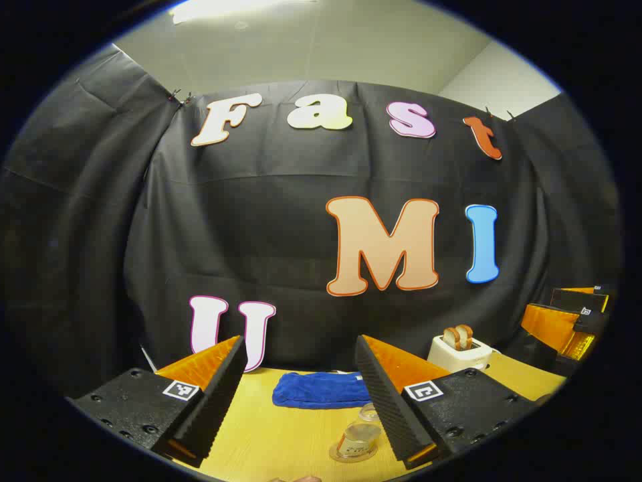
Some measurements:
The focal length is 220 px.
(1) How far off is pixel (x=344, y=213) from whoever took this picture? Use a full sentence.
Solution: From the viewpoint of this photo, pixel (x=344, y=213) is 582 mm away.
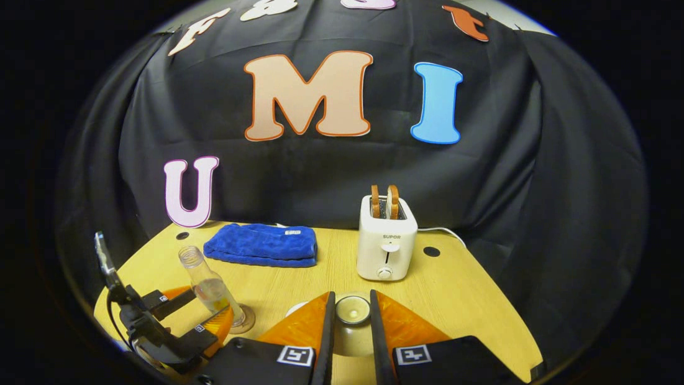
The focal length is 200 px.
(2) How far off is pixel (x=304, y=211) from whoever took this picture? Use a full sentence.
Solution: From the viewpoint of this photo, pixel (x=304, y=211) is 688 mm away.
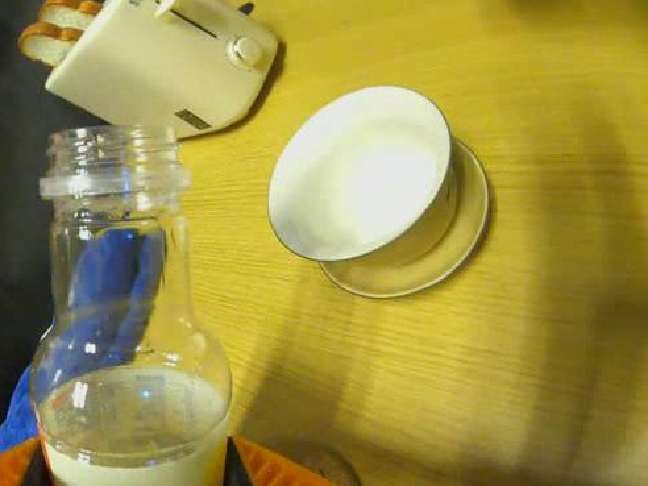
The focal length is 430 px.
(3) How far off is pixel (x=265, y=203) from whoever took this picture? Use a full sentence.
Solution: From the viewpoint of this photo, pixel (x=265, y=203) is 287 mm away.
